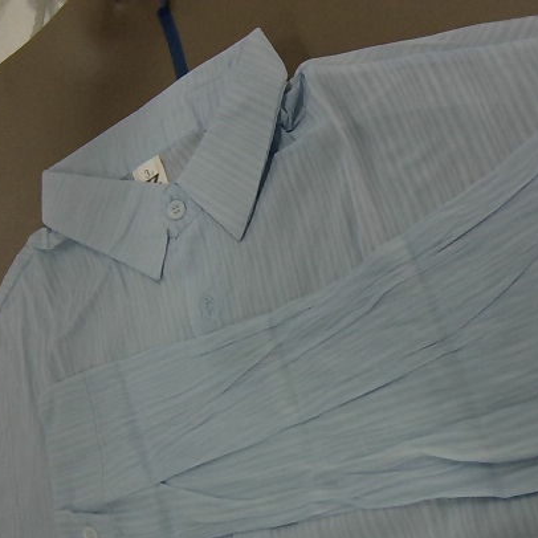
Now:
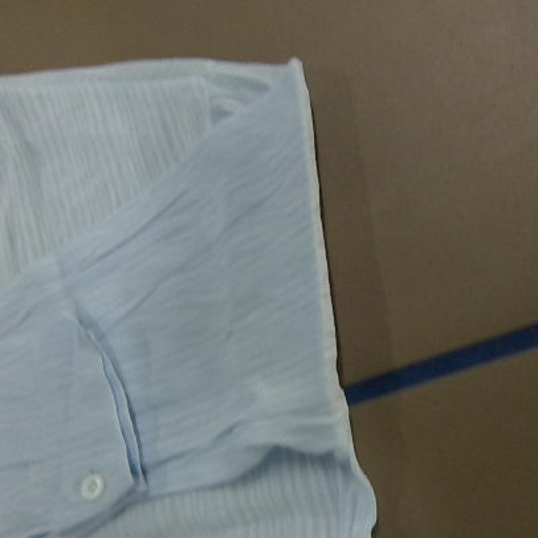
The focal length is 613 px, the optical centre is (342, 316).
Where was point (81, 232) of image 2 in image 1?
[431, 212]
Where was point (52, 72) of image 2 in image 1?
[374, 47]
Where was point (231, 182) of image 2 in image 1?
out of view
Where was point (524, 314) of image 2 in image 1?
out of view
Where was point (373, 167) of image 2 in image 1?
out of view
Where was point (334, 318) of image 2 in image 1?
out of view
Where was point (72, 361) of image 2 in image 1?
[436, 346]
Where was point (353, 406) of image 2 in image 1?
out of view
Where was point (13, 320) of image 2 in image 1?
[362, 307]
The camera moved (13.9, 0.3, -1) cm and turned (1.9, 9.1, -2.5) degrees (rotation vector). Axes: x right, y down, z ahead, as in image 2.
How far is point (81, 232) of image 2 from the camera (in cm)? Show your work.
In image 1: (431, 212)
Lens distortion: small
Without the rotation = (431, 212) rotated by (-1.9, -9.1, 2.5) degrees = (337, 236)
Shift in x = 337 - 81 = 256 px
Pixels from centre = 337 - 342 = -5 px
Depth = (focal length × move right - pixels from centre × move ahead) / shift = (613 × 13.9 - (-5) × (-1)) / 256 = (8520.7 - 5) / 256 = 8515.7 / 256 = 33.3 cm
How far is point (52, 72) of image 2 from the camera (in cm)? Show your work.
In image 1: (374, 47)
Lens distortion: small
Without the rotation = (374, 47) rotated by (-1.9, -9.1, 2.5) degrees = (288, 70)
Shift in x = 288 - 52 = 236 px
Pixels from centre = 288 - 342 = -54 px
Depth = (focal length × move right - pixels from centre × move ahead) / shift = (613 × 13.9 - (-54) × (-1)) / 236 = (8520.7 - 54) / 236 = 8466.7 / 236 = 35.9 cm
